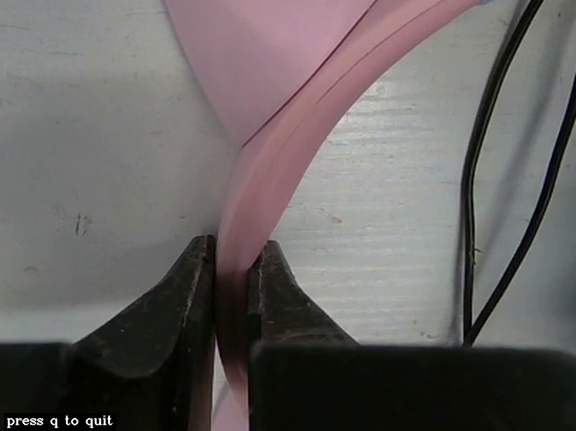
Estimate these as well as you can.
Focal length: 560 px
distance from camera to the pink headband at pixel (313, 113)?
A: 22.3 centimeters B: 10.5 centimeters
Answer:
B
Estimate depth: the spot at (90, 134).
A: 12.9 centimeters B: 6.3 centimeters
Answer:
A
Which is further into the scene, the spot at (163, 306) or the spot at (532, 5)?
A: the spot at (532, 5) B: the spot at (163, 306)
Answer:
A
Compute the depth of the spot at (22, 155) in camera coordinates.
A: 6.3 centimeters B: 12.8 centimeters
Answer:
B
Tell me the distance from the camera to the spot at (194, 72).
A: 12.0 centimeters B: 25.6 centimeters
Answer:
A
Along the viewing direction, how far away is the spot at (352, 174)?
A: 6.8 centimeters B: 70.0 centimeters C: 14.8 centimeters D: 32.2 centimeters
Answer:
C
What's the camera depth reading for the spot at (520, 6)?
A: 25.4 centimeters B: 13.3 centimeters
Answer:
B
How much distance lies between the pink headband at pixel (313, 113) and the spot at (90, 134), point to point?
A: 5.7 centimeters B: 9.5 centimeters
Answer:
A
